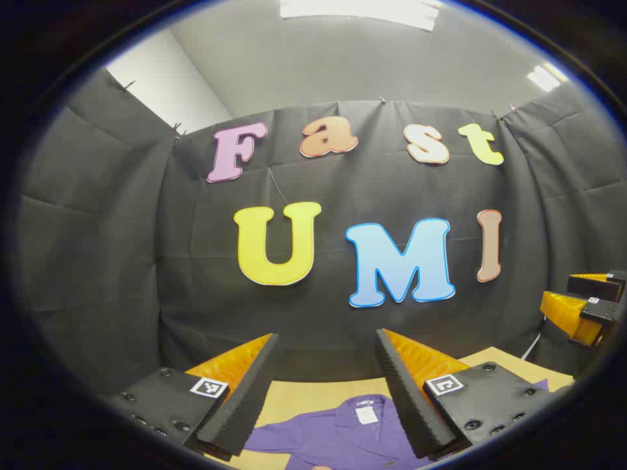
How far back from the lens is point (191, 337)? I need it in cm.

79.5 cm

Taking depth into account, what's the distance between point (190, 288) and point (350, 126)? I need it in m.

1.245 m

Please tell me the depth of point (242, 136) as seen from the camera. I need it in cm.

115.4 cm

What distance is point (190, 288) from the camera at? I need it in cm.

87.3 cm

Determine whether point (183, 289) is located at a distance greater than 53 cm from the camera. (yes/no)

yes

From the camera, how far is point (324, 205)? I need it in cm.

86.6 cm

